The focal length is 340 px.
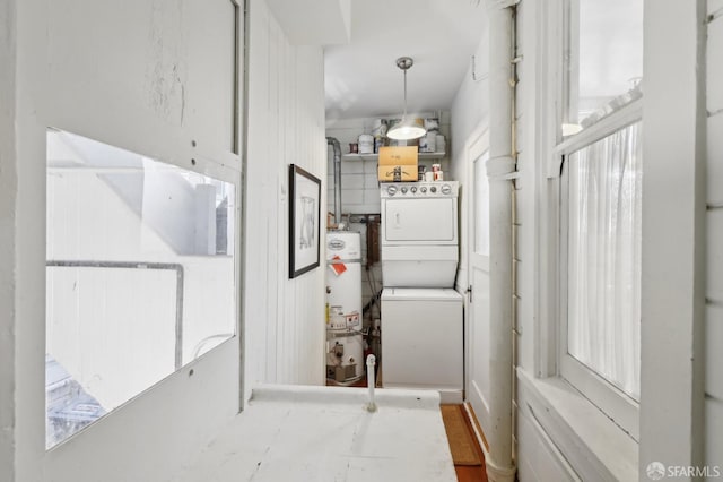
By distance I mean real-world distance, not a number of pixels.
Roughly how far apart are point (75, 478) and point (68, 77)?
61cm

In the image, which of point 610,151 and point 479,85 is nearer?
point 610,151

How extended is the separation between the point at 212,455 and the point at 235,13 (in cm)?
126

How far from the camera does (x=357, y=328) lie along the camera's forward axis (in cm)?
295

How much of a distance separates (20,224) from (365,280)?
10.3ft

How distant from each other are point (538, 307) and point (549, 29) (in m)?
0.97

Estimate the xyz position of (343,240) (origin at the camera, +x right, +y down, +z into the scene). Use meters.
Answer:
(-0.15, 0.00, 2.90)

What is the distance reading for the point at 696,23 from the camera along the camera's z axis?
0.52 meters

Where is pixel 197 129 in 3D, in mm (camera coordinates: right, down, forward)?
(-410, -278, 840)

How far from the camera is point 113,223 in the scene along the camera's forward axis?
1.98 ft

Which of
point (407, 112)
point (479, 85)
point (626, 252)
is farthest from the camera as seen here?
point (407, 112)

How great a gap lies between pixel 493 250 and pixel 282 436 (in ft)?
3.51

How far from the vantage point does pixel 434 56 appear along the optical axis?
236 cm

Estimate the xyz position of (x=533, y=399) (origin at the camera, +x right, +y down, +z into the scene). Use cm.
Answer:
(61, 56, 120)

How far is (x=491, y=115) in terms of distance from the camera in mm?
1473

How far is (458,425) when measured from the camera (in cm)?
236

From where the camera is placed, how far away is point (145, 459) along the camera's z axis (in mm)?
668

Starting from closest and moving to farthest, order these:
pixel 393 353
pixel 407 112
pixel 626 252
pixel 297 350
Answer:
pixel 626 252 → pixel 297 350 → pixel 393 353 → pixel 407 112

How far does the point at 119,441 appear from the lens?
0.60 metres

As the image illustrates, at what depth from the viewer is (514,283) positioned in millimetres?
1438

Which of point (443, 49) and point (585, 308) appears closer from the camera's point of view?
point (585, 308)

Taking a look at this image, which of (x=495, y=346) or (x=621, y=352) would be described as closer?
(x=621, y=352)

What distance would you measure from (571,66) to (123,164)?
1.32 metres
